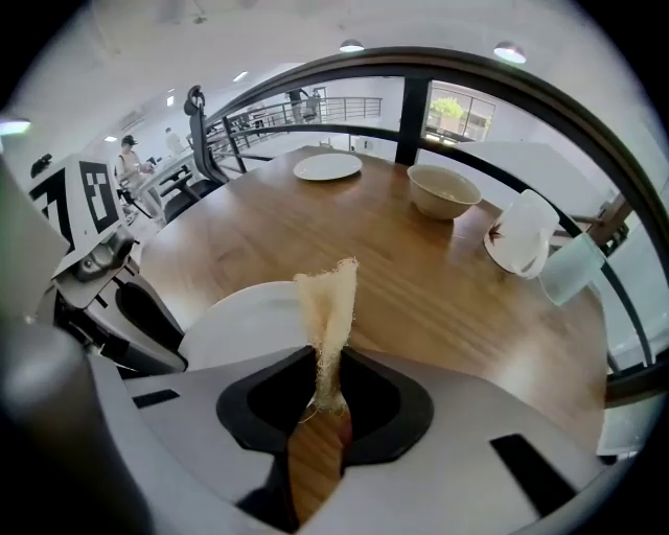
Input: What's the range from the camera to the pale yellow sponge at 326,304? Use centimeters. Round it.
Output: 11
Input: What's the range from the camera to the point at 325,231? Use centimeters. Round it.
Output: 21
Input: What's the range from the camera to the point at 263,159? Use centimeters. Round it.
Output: 83
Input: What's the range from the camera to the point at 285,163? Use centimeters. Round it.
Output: 38
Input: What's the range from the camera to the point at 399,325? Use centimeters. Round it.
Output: 14
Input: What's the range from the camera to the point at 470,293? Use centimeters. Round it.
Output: 14
